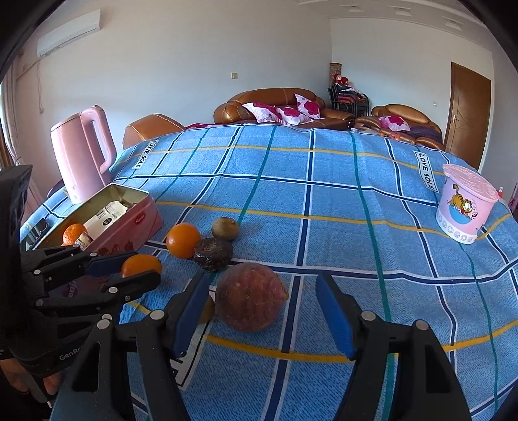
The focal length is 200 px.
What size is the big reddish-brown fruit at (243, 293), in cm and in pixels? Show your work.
Real span ~ 4.6 cm
Edge pixels: (217, 281), (280, 312)
Span in pixels = sqrt((280 - 217)**2 + (312 - 281)**2) = 70 px
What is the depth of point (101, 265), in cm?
12.7
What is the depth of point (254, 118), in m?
2.122
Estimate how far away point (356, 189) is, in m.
0.267
